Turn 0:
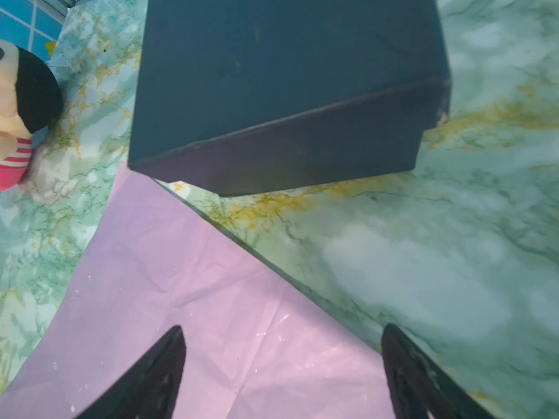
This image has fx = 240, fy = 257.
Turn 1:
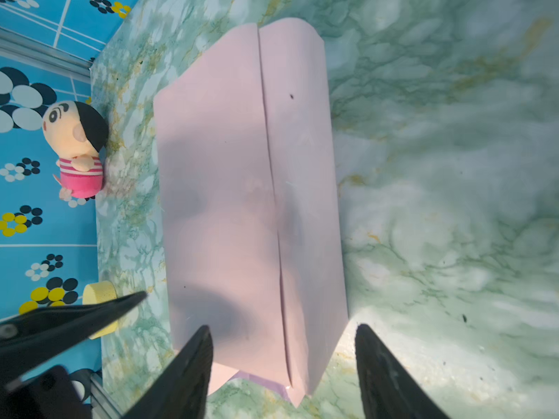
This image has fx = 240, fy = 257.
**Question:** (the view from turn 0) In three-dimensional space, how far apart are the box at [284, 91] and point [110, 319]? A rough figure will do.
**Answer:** Roughly 9in.

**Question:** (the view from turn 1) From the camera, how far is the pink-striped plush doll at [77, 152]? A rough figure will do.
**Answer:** It's 17in away.

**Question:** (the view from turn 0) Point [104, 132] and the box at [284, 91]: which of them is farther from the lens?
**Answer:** Point [104, 132] is further.

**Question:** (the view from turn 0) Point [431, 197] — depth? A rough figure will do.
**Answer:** The camera is 5in from point [431, 197].

